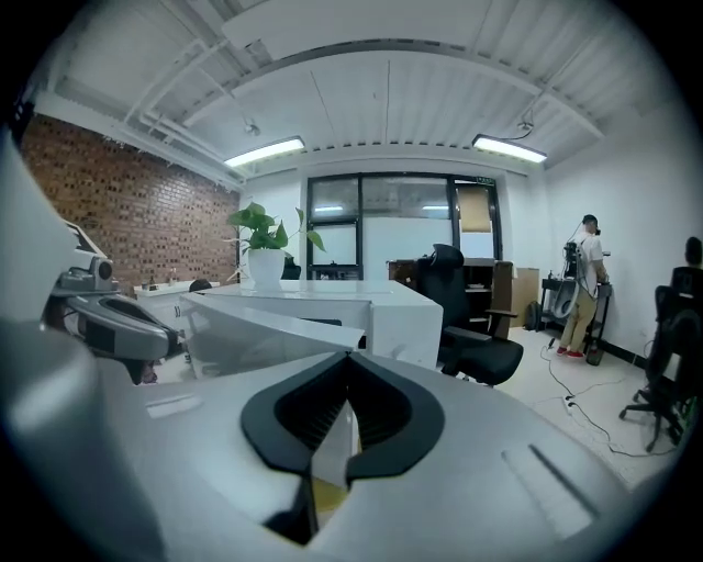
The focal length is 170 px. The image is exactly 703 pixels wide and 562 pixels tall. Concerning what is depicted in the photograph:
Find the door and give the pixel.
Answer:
(264,330)

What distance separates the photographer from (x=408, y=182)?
2597 mm

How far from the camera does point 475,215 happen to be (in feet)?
7.928

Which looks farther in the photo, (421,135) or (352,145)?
(352,145)

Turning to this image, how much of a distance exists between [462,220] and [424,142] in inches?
56.38

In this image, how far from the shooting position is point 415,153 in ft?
7.027

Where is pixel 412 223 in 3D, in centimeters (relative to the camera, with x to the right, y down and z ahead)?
(104.5, -89.9, 265.3)

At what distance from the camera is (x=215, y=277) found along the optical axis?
7.734 feet

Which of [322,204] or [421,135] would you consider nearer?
[421,135]

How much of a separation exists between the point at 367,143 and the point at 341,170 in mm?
653

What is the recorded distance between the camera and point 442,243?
8.542 feet

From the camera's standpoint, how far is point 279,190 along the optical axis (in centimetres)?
265.2

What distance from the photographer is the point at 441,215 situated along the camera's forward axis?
257.1 cm

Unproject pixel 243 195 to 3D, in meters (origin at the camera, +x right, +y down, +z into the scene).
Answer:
(-2.118, -1.584, 2.749)

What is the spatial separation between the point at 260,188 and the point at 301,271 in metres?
1.798

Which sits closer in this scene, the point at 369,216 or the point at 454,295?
the point at 454,295

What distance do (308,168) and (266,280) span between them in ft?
9.506

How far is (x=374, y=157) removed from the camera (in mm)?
2249
